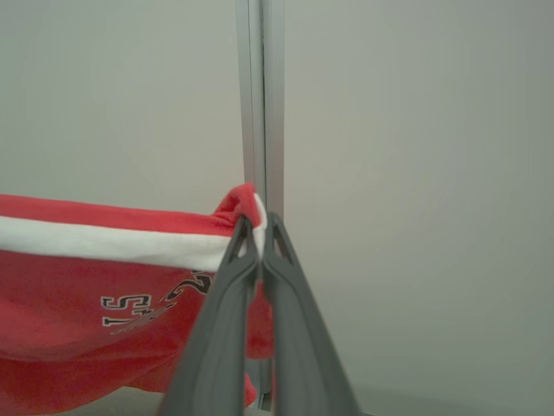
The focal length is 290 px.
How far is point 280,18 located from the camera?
1.317 ft

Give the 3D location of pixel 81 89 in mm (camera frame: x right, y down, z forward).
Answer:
(-354, -216, 482)

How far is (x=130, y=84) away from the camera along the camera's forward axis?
466 millimetres

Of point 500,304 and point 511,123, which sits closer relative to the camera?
point 511,123

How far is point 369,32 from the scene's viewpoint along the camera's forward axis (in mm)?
388

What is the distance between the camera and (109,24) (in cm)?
44.5

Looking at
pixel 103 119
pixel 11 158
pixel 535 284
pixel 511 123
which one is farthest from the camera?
pixel 11 158

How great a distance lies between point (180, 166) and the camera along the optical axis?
1.600ft

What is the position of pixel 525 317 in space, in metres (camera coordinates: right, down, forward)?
(0.396, 0.175, 0.452)

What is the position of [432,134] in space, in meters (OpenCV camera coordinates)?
(0.222, -0.106, 0.408)

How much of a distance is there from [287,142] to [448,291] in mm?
355

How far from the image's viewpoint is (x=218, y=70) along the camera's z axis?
437mm

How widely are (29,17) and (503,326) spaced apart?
3.221 feet

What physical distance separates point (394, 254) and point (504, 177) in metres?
0.187

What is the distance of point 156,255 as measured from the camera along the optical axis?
0.125 meters

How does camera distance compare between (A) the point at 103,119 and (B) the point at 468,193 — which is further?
(A) the point at 103,119

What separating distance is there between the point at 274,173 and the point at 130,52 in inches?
12.45

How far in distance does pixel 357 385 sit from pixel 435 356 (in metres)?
0.153

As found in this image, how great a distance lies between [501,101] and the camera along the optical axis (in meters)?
0.382

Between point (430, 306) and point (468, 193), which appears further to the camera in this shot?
point (430, 306)

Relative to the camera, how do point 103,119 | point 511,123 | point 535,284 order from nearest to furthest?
point 511,123
point 535,284
point 103,119

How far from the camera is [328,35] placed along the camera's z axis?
39.8 centimetres

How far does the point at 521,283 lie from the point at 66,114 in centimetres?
83.1
